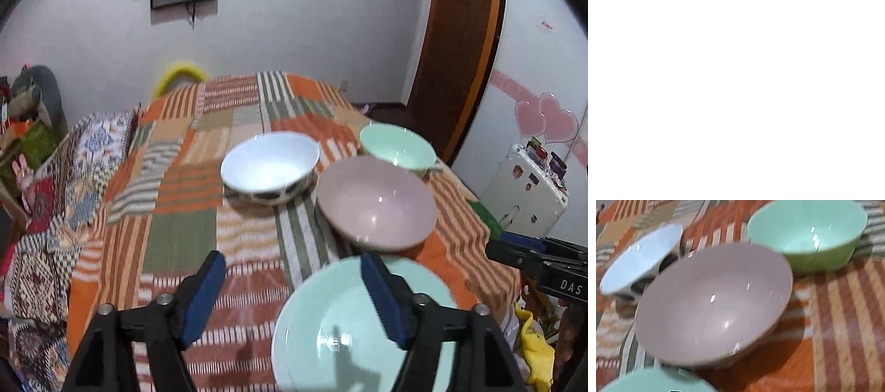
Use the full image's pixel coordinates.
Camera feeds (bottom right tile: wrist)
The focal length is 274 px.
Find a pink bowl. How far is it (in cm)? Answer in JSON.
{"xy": [713, 305], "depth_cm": 29.9}
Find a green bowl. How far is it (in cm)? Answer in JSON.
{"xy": [806, 229], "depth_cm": 34.1}
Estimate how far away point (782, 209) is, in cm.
34.0
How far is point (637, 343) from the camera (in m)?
0.301
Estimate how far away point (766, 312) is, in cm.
23.8
